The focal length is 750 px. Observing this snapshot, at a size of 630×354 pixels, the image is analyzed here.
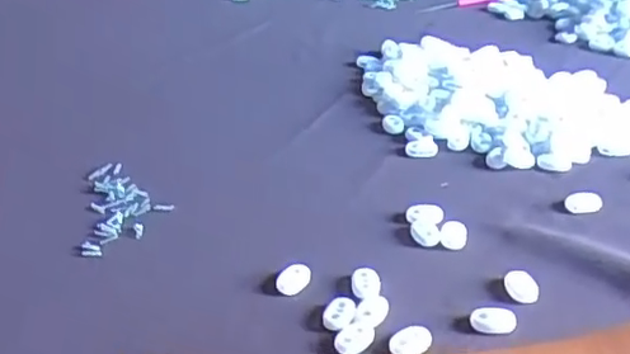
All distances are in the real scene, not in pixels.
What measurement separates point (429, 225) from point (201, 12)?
47.7cm

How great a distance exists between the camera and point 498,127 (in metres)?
0.557

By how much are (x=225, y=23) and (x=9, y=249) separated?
41.2 cm

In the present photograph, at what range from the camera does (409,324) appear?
0.398 metres

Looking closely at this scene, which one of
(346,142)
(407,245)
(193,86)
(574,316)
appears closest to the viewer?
(574,316)

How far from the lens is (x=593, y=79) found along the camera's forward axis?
63.5cm

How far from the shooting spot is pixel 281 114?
0.618 m

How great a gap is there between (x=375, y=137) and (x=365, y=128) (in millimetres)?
15

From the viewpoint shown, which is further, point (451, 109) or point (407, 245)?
point (451, 109)

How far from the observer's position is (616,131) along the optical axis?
1.831ft

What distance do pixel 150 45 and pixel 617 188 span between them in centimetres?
46.8

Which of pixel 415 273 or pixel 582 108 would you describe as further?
pixel 582 108

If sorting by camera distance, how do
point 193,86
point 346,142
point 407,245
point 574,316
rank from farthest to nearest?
point 193,86
point 346,142
point 407,245
point 574,316

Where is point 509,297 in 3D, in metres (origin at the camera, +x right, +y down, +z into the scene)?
(0.107, 0.066, 0.413)

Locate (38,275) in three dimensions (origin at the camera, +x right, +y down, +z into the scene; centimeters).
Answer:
(-16.7, 6.0, 45.1)

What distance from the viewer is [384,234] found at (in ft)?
1.545

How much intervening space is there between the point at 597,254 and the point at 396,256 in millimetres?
117

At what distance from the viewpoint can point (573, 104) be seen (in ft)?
1.912

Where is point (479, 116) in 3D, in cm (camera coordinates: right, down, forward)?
(12.5, -4.6, 57.3)

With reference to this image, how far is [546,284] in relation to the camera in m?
0.418

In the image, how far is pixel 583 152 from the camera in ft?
1.775

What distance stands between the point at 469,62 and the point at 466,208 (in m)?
0.214

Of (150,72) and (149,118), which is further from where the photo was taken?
(150,72)
